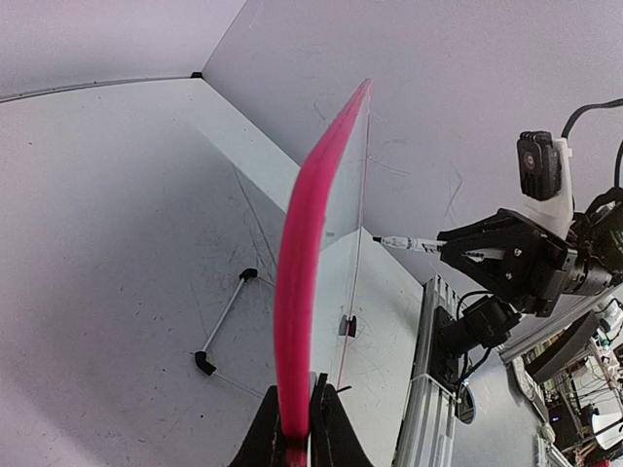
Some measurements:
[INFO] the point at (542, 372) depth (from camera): 38.9 inches
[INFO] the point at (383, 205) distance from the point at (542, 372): 40.6 inches
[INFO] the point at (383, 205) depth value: 27.8 inches
